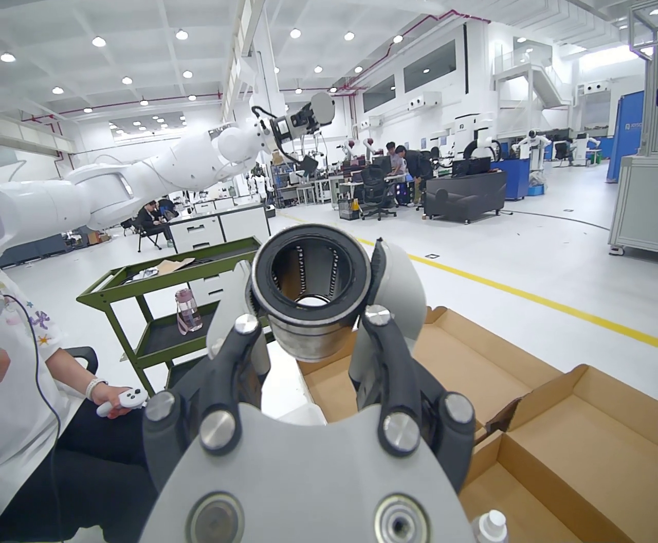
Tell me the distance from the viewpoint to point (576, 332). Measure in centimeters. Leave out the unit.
122
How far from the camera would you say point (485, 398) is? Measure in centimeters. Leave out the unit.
40
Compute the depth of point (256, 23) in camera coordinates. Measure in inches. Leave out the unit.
145
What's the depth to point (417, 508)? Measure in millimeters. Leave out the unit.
44
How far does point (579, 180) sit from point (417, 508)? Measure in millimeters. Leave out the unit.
6365
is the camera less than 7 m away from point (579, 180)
yes
